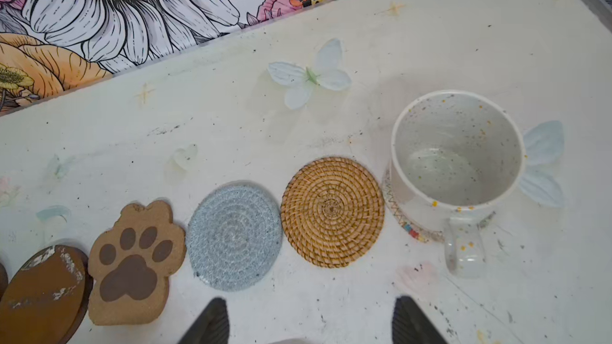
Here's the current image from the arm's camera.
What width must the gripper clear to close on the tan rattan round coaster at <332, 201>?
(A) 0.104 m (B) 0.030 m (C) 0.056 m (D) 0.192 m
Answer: A
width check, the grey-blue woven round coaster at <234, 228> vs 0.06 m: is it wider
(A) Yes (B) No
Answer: A
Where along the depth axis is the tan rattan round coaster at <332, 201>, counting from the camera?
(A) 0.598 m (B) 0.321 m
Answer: B
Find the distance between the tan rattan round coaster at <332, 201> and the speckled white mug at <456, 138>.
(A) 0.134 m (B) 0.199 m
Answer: A
